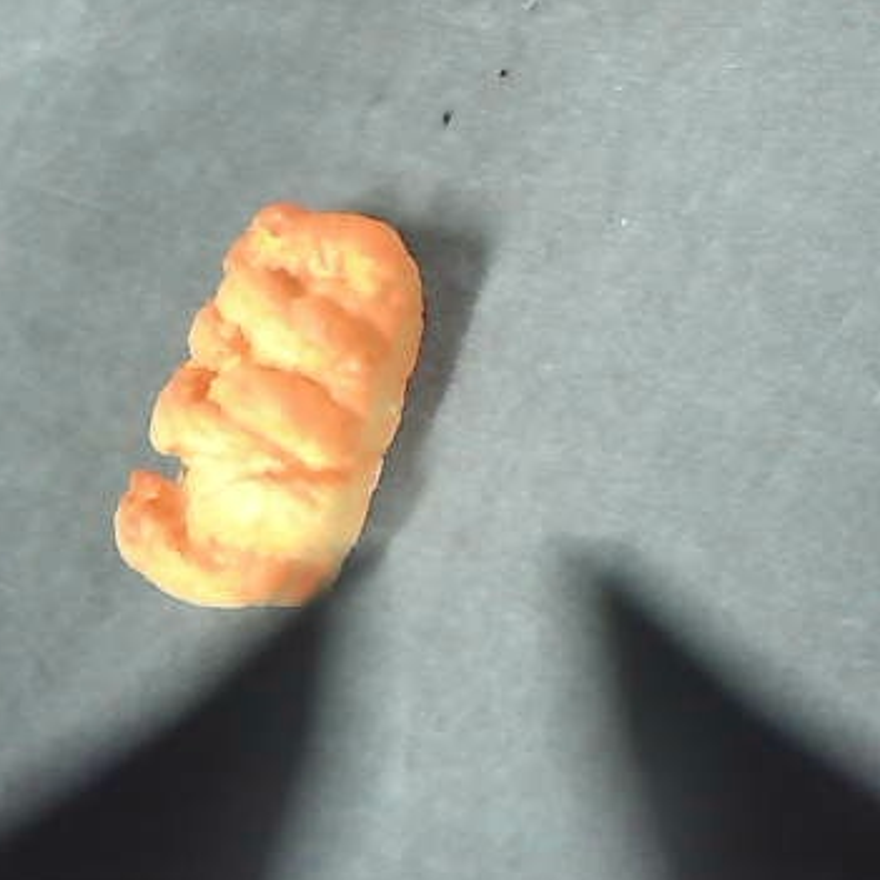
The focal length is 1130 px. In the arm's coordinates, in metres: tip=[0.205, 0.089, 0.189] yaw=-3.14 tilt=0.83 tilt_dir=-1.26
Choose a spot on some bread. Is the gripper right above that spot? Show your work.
Bread: pixel (282, 409)
Where the gripper would land: (680, 697)
Offset right in the picture ~ -0.088 m
Offset up in the picture ~ 0.065 m
Picture right, in the arm's axes = (cos(yaw), sin(yaw)) = (cos(-3.14), sin(-3.14)) = (-1.000, -0.002)
Picture up, in the arm's axes = (-sin(yaw), cos(yaw)) = (0.002, -1.000)
Move = offset right * picture right + offset up * picture up = -0.088 * (-1.000, -0.002) + 0.065 * (0.002, -1.000) = (0.088, -0.065) m
Goal = tip + move = (0.205, 0.089) + (0.088, -0.065) = (0.293, 0.024) m
Distance to move = sqrt(0.088**2 + (-0.065)**2) = 0.109 m
Lined up (within 0.02 m)? 0.109 >= 0.02, so no
